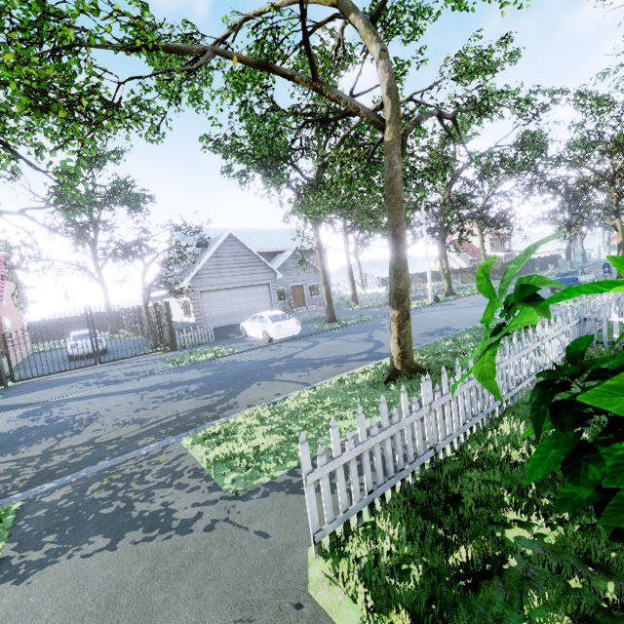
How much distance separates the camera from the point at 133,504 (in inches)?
164

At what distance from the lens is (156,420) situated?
24.0ft

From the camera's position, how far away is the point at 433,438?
4.07 metres

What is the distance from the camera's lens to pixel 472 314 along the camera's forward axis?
16.7 meters

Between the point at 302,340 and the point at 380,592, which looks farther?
the point at 302,340

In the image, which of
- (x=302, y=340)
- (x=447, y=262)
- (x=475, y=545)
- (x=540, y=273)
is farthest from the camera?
(x=540, y=273)

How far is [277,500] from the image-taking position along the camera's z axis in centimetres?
382

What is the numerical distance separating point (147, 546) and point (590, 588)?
3984mm

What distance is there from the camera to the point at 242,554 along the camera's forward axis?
3104mm

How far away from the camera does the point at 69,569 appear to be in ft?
10.5

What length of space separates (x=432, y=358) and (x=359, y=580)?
24.4ft

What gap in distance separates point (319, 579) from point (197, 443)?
3861 mm

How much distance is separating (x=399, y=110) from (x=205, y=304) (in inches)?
617

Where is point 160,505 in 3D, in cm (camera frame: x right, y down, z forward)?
(-197, 252, 405)

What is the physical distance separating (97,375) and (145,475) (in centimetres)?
1010

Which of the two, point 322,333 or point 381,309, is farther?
point 381,309

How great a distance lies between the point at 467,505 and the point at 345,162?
30.6 ft

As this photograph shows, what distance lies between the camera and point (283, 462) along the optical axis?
4625 mm

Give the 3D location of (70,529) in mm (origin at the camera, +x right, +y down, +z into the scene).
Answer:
(-2965, 2678, 3834)

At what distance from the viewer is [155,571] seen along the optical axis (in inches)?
119

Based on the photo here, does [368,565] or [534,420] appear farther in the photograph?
[368,565]

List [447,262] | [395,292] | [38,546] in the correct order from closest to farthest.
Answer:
[38,546]
[395,292]
[447,262]

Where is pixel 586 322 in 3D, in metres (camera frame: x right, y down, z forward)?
(7.37, 0.28, 8.38)
